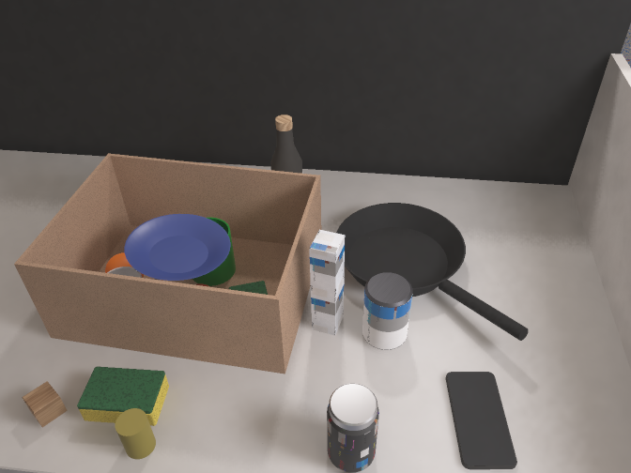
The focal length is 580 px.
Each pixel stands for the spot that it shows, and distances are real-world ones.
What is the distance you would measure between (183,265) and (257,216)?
0.204 meters

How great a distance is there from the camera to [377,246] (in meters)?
1.123

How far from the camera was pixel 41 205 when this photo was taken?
1248 millimetres

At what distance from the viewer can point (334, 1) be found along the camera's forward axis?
109.7cm

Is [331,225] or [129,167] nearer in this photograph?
[129,167]

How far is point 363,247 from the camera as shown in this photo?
3.680 ft

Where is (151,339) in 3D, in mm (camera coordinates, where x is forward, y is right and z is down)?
(919, -257, 162)

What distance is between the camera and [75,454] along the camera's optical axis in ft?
2.675

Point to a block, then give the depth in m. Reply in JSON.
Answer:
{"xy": [44, 404], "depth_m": 0.833}

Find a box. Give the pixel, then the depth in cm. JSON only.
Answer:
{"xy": [327, 281], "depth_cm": 88.5}

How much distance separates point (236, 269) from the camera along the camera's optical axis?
108.3 centimetres

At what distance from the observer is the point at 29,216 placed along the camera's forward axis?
121.9 centimetres

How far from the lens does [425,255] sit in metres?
1.100

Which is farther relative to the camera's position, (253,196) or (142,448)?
(253,196)

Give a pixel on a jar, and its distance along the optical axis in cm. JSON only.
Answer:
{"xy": [352, 427], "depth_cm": 71.1}

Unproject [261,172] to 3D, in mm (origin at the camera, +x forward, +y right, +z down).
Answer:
(1032, -96, -114)

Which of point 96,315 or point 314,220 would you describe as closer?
point 96,315

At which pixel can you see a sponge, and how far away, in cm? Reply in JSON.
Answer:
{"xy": [123, 393], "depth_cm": 84.4}

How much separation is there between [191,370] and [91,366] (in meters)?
0.159

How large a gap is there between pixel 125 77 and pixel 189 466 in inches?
33.12

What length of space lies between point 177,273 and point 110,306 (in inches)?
4.43
